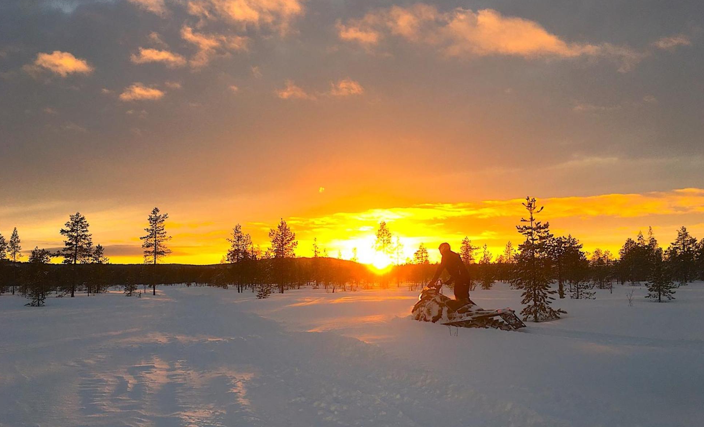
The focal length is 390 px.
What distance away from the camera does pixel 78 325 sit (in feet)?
69.7

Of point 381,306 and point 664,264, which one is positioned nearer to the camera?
point 381,306

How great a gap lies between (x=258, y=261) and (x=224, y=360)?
6998 cm

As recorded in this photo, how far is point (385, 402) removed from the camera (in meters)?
7.11

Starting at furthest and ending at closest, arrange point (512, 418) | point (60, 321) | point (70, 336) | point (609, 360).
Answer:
point (60, 321) > point (70, 336) > point (609, 360) > point (512, 418)

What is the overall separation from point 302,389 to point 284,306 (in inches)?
907

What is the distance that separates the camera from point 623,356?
374 inches

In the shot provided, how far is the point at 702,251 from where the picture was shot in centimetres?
7352

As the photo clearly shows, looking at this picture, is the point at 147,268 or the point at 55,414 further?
the point at 147,268

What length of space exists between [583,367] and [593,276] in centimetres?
7478

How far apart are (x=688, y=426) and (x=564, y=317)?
14.4 m

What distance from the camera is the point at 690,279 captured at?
68.8 m

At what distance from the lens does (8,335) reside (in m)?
17.3

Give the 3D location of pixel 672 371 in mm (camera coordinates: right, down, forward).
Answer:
(6863, 3386, 8370)

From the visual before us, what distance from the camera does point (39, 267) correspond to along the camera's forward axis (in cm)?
4516

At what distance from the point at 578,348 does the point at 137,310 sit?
32196 millimetres

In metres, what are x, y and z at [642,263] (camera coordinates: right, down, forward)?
(56.39, 9.69, 75.91)

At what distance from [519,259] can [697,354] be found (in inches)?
388

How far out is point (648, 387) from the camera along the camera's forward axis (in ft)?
24.3

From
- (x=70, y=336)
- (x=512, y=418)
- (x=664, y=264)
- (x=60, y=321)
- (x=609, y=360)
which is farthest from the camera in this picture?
(x=664, y=264)

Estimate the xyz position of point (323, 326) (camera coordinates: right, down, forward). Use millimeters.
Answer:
(-1209, 4823, 16724)

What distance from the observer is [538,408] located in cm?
641
